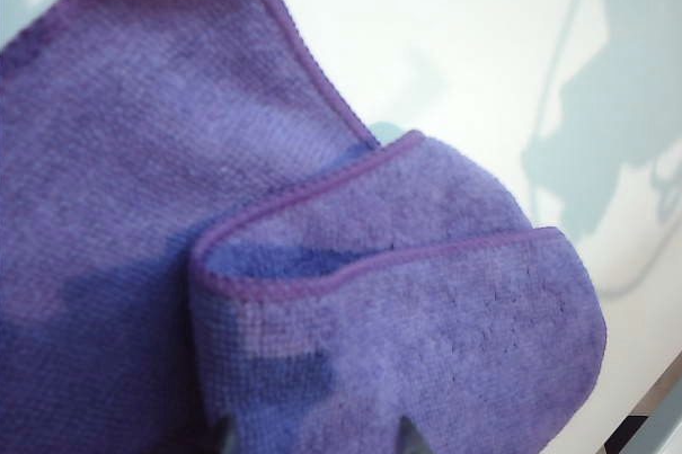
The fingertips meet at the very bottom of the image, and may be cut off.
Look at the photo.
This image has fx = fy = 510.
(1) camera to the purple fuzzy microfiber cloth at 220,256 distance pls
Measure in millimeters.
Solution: roughly 117 millimetres
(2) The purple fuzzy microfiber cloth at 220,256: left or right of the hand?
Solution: left
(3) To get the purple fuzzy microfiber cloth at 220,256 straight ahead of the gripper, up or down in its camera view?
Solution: up
